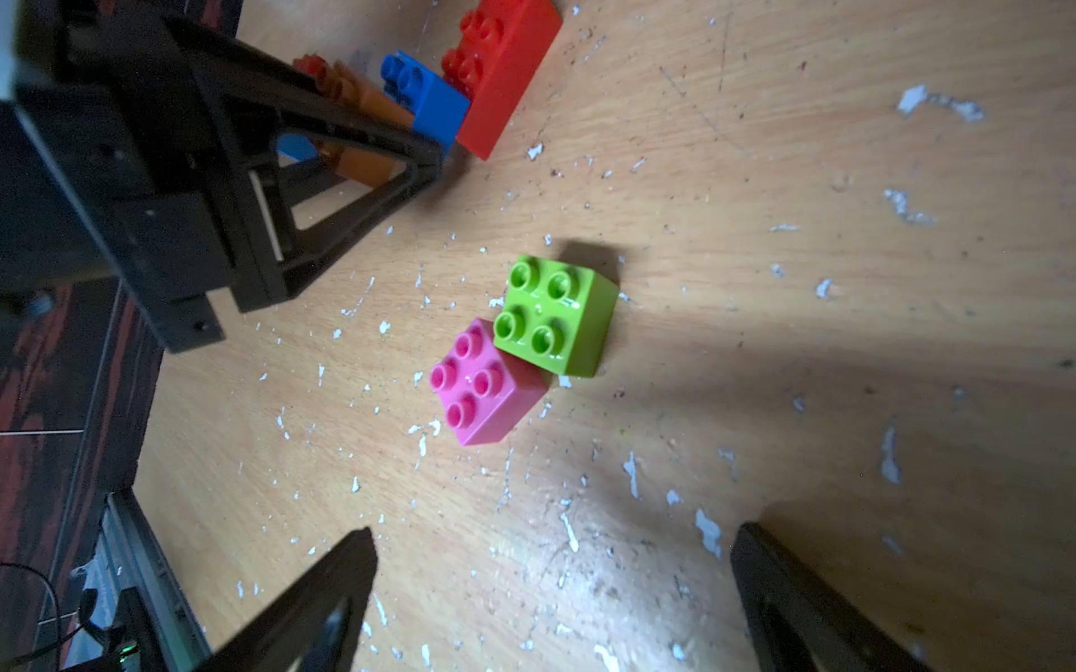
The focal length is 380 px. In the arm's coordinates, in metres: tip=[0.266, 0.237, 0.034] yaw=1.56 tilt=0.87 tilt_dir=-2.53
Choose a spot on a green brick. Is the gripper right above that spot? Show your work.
Green brick: pixel (551, 327)
Spot straight below the gripper: (598, 522)
Gap right in the image ≈ -0.003 m
Gap up in the image ≈ 0.054 m
Image right, in the arm's axes = (cos(yaw), sin(yaw)) = (cos(1.56), sin(1.56)) = (0.011, 1.000)
Image up, in the arm's axes = (-sin(yaw), cos(yaw)) = (-1.000, 0.011)
Move = gap right · image right + gap up · image up = -0.003 · (0.011, 1.000) + 0.054 · (-1.000, 0.011) = (-0.054, -0.002) m
New position = tip + move = (0.266, 0.237) + (-0.054, -0.002) = (0.212, 0.235) m
Length of the move = √((-0.054)² + (-0.002)²) = 0.054 m
Lined up (within 0.02 m)? 0.054 ≥ 0.02, so no
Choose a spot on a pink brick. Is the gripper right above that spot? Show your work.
Pink brick: pixel (487, 386)
Spot straight below the gripper: (598, 522)
Gap right in the image ≈ -0.030 m
Gap up in the image ≈ 0.040 m
Image right, in the arm's axes = (cos(yaw), sin(yaw)) = (cos(1.56), sin(1.56)) = (0.011, 1.000)
Image up, in the arm's axes = (-sin(yaw), cos(yaw)) = (-1.000, 0.011)
Move = gap right · image right + gap up · image up = -0.030 · (0.011, 1.000) + 0.040 · (-1.000, 0.011) = (-0.040, -0.030) m
New position = tip + move = (0.266, 0.237) + (-0.040, -0.030) = (0.226, 0.207) m
Length of the move = √((-0.040)² + (-0.030)²) = 0.050 m
Lined up (within 0.02 m)? 0.050 ≥ 0.02, so no
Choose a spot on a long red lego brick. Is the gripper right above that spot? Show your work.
Long red lego brick: pixel (510, 31)
Spot straight below the gripper: (598, 522)
Gap right in the image ≈ -0.024 m
Gap up in the image ≈ 0.169 m
Image right, in the arm's axes = (cos(yaw), sin(yaw)) = (cos(1.56), sin(1.56)) = (0.011, 1.000)
Image up, in the arm's axes = (-sin(yaw), cos(yaw)) = (-1.000, 0.011)
Move = gap right · image right + gap up · image up = -0.024 · (0.011, 1.000) + 0.169 · (-1.000, 0.011) = (-0.169, -0.022) m
New position = tip + move = (0.266, 0.237) + (-0.169, -0.022) = (0.097, 0.215) m
Length of the move = √((-0.169)² + (-0.022)²) = 0.170 m
Lined up (within 0.02 m)? 0.170 ≥ 0.02, so no
